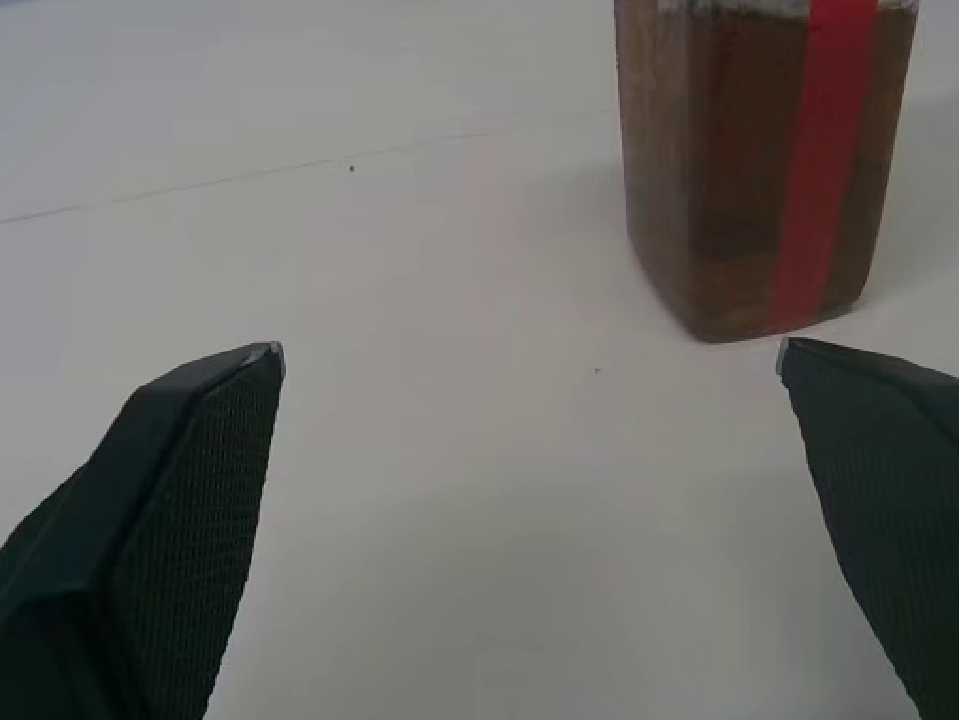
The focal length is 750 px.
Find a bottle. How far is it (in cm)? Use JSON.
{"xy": [775, 87], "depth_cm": 14.2}
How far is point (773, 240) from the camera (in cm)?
16.0
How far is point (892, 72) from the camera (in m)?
0.143
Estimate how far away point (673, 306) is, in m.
0.182
